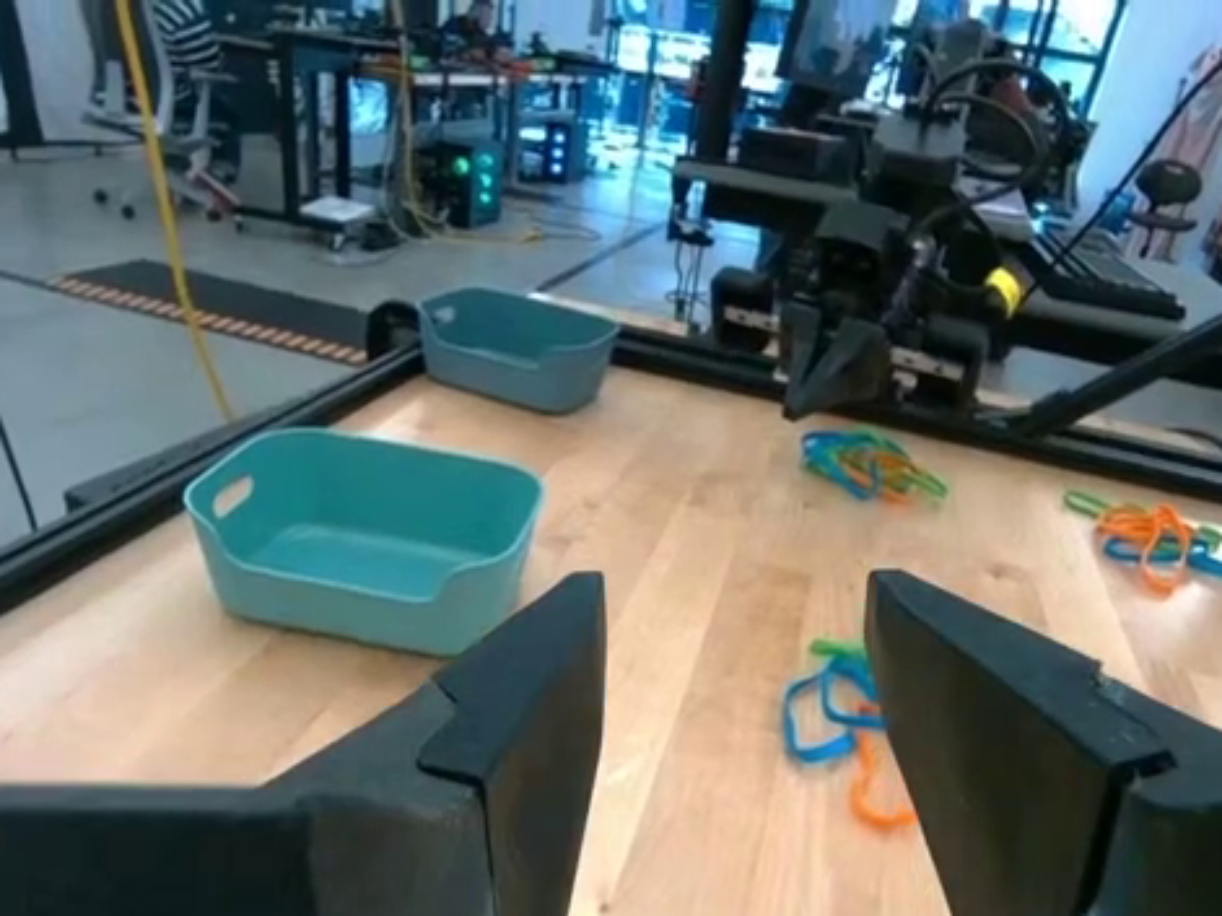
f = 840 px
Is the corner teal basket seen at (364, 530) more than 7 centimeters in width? Yep
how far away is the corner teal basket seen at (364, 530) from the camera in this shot About 0.462 meters
